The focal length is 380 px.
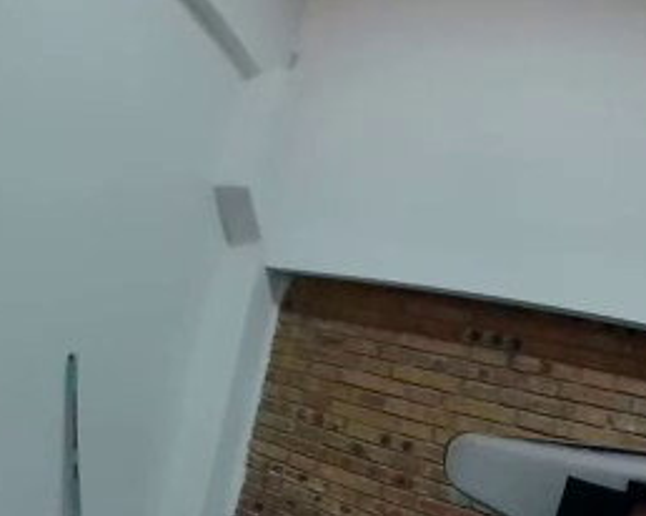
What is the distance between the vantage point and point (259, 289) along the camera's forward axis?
1286 mm

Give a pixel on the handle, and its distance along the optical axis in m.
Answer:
[68, 447], 0.731 m

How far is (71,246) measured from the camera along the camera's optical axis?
758 millimetres

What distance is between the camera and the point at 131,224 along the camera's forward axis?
0.926 meters

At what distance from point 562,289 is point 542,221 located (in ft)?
0.672

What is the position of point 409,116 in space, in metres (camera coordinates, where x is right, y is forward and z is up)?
(0.300, 1.316, 0.486)

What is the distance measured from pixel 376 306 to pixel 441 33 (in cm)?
104.9

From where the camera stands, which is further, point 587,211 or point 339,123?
point 339,123

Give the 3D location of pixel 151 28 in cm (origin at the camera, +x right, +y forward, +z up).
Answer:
(-43.5, 92.4, 65.0)

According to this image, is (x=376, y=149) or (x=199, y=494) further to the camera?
(x=376, y=149)

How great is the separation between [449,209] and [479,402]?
595 millimetres

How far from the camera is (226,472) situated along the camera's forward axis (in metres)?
1.160

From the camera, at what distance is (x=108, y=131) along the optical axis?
83.6 centimetres

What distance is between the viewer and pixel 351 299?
52.39 inches

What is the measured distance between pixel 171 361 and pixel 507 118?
4.395ft

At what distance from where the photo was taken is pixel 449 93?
130.1 centimetres

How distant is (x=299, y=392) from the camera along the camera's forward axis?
1.274 metres
